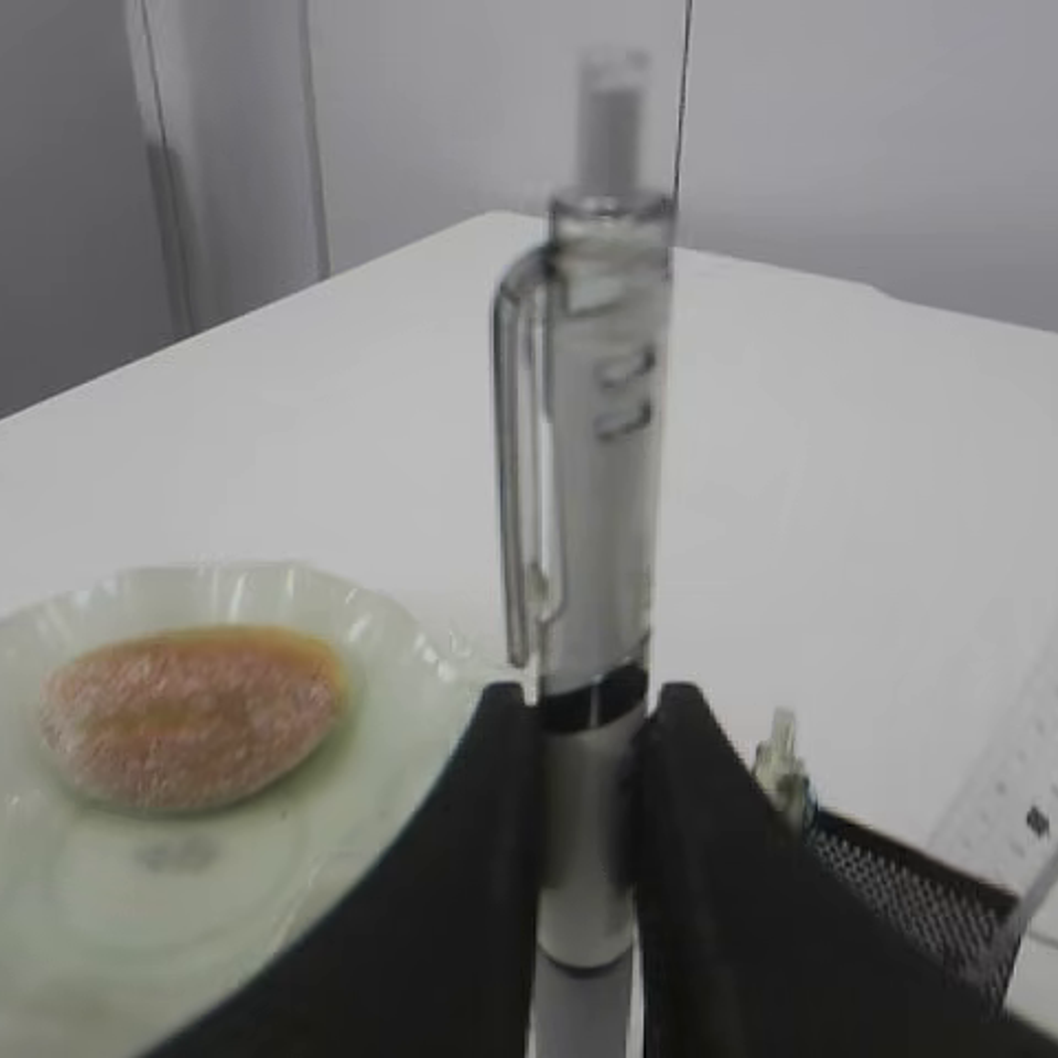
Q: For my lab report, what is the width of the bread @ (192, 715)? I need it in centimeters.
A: About 7.2 cm, judging by the image.
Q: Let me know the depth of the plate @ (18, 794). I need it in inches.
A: Its depth is about 16.8 in.
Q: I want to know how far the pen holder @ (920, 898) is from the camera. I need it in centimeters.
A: 29.3 cm from the camera.
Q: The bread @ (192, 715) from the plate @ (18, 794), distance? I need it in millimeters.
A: Estimated: 78 mm.
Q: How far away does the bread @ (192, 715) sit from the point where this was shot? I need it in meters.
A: About 0.418 m from the camera.
